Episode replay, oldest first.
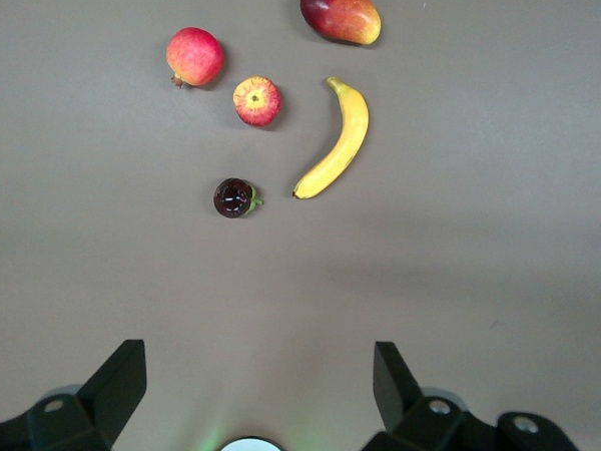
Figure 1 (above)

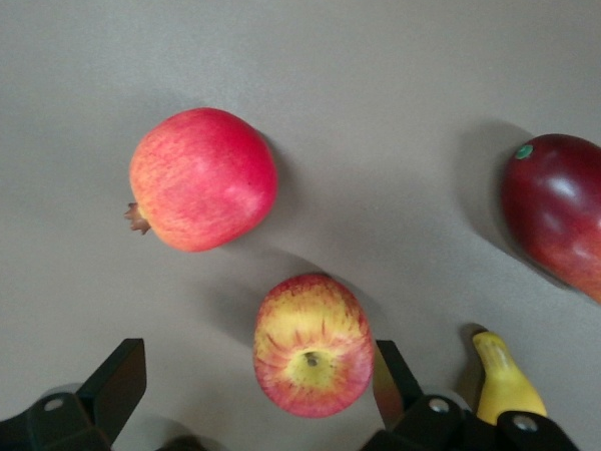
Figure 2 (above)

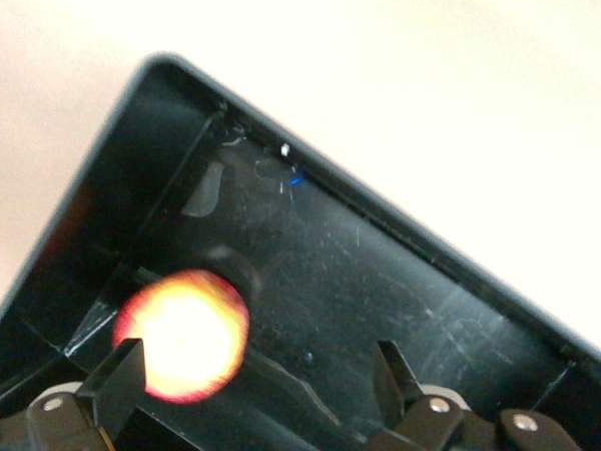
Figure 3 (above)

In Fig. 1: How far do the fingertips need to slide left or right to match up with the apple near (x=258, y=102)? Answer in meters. left: 0.025 m
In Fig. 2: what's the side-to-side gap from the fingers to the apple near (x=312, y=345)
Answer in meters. right: 0.025 m
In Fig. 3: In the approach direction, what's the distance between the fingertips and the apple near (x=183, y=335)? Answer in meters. 0.048 m
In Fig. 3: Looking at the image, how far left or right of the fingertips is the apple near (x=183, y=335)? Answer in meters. left: 0.045 m
